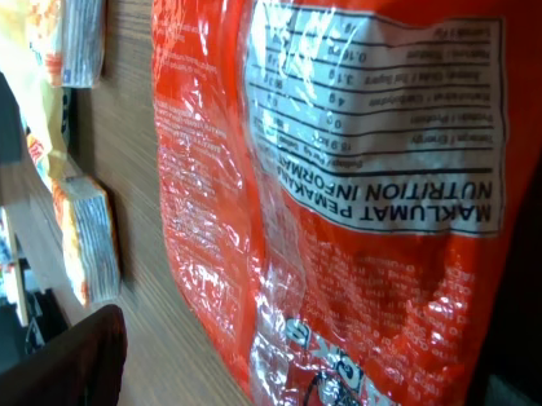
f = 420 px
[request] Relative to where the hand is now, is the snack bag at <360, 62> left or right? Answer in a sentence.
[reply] For the snack bag at <360, 62>, it's right.
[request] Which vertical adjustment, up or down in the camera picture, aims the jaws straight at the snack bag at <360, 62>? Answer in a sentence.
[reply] That's a move up.
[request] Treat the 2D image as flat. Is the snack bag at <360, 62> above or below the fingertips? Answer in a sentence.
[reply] The snack bag at <360, 62> appears above the fingertips in the 2D image.
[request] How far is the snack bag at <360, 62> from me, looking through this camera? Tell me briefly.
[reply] Depth: 5.5 cm.
